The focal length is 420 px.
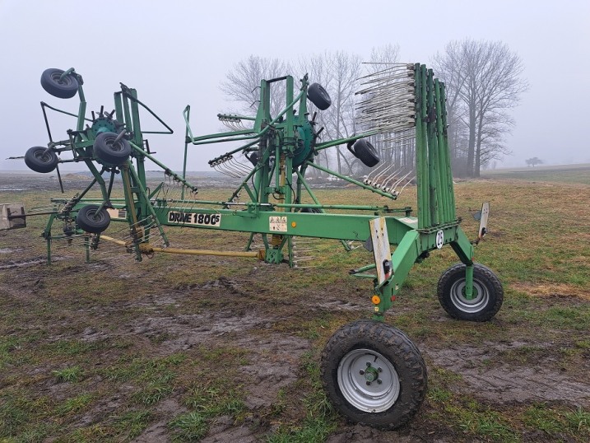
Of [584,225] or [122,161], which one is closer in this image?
[122,161]

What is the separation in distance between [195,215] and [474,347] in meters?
3.62

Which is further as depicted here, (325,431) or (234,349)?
(234,349)

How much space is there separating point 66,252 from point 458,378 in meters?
9.35

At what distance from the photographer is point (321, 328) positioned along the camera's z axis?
500 cm

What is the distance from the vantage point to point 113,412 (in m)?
3.29

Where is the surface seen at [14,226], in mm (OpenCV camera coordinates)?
(-4654, 75, 6996)

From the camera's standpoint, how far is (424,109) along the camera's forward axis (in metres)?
3.84

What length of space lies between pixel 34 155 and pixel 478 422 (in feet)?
20.4

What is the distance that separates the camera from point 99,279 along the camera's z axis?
754cm

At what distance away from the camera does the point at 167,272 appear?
7992 mm

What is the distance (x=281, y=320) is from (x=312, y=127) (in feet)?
8.98

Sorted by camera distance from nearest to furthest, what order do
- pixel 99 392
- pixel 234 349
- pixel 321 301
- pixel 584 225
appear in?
1. pixel 99 392
2. pixel 234 349
3. pixel 321 301
4. pixel 584 225

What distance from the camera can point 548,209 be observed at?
14.8 metres

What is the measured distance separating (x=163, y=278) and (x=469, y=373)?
17.9 ft

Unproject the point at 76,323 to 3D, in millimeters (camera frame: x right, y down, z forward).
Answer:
(-2769, 1290, 5355)

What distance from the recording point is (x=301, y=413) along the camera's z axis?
3.25m

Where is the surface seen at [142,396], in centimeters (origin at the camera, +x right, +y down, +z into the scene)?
(-126, 145, 350)

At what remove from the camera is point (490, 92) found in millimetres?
46281

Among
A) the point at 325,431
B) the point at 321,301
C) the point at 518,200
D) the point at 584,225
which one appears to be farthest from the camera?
the point at 518,200

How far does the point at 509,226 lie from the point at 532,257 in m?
3.74

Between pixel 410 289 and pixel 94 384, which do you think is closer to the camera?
pixel 94 384

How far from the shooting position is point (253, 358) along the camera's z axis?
4230mm
